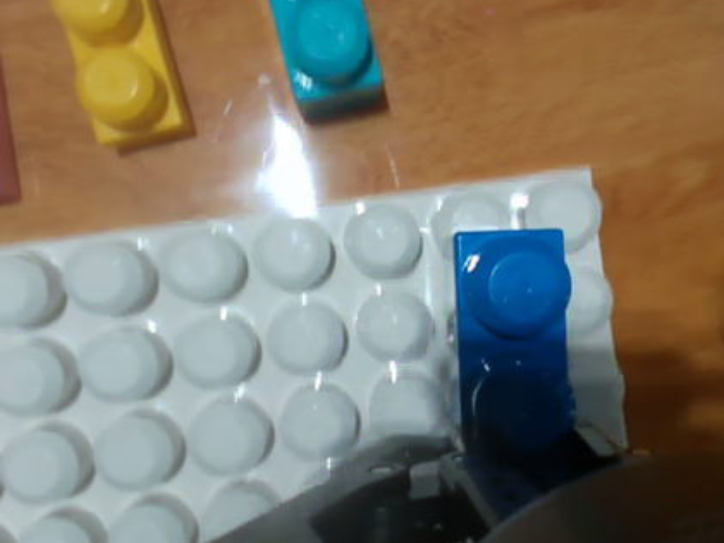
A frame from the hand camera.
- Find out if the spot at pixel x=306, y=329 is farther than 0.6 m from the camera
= no
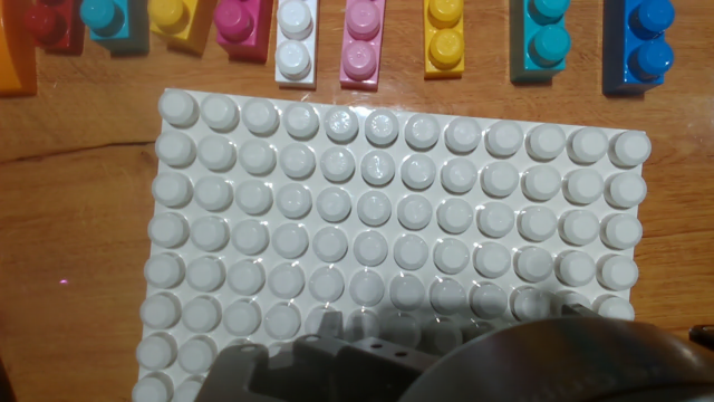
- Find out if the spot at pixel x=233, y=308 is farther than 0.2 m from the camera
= yes
